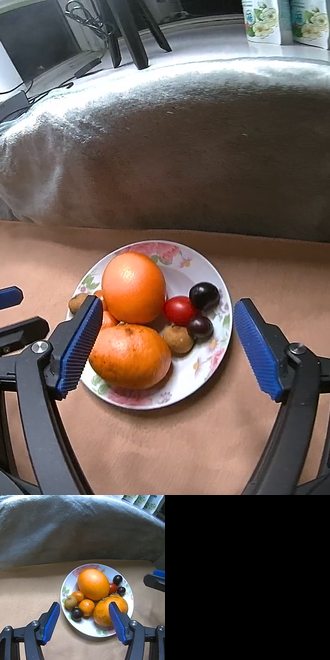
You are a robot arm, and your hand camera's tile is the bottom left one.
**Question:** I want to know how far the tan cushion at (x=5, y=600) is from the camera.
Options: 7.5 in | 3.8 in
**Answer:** 7.5 in

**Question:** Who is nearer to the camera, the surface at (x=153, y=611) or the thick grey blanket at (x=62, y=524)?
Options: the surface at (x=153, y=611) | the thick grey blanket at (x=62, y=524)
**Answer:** the thick grey blanket at (x=62, y=524)

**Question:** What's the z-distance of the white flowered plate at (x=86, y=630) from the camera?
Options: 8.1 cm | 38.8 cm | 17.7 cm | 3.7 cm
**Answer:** 17.7 cm

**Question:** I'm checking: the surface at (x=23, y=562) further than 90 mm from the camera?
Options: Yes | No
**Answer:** Yes

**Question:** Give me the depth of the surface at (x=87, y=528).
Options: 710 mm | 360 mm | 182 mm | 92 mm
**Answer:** 182 mm

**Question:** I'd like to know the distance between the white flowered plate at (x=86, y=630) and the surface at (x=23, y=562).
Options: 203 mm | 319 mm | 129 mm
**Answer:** 203 mm

